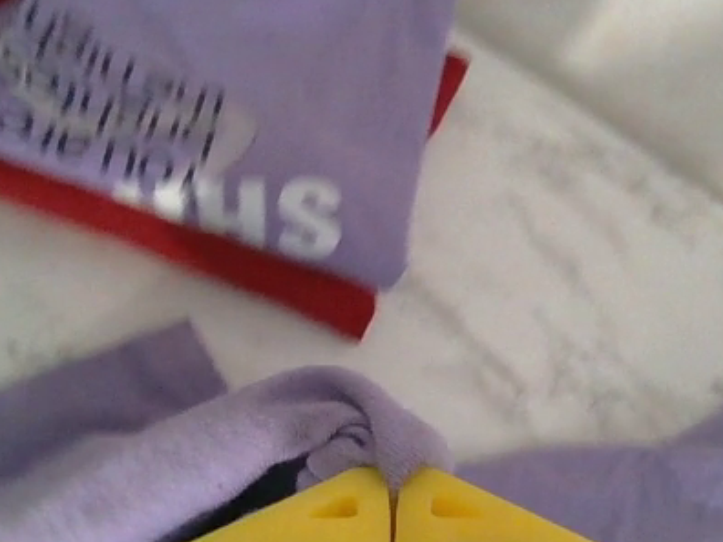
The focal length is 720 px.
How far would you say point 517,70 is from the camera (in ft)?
1.696

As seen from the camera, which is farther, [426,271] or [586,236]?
[586,236]

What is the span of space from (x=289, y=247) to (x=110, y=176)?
0.256 feet

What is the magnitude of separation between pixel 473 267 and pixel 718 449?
0.183 metres

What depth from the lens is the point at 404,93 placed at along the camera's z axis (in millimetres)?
359

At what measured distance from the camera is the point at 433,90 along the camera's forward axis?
1.224 feet

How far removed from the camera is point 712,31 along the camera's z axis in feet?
1.522

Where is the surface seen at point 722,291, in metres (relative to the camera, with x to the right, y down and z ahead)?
(0.273, 0.015, 0.529)

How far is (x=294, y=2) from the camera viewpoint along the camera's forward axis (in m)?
0.349

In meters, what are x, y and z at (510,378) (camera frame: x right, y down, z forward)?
(0.086, 0.062, 0.410)

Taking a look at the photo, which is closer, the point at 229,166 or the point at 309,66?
the point at 229,166

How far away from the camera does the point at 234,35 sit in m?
0.331

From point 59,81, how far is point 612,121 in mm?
403

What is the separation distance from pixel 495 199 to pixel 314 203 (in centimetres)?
18.2

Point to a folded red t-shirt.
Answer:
(152, 219)

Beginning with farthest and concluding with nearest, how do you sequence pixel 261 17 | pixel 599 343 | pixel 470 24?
pixel 470 24
pixel 599 343
pixel 261 17

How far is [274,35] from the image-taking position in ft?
1.113

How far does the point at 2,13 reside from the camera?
0.987 ft
